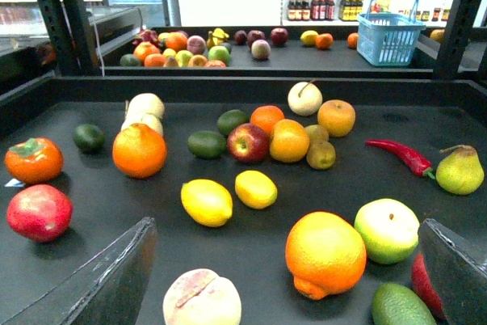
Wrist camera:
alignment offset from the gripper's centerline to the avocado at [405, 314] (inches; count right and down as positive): [6, 9]
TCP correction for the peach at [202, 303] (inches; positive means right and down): [-3, 8]
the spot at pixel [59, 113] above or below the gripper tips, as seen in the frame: above
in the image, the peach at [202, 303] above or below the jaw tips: below
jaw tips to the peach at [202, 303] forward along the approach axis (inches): 5
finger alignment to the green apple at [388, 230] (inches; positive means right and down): [6, 9]
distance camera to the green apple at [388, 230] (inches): 16
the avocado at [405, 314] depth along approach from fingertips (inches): 5
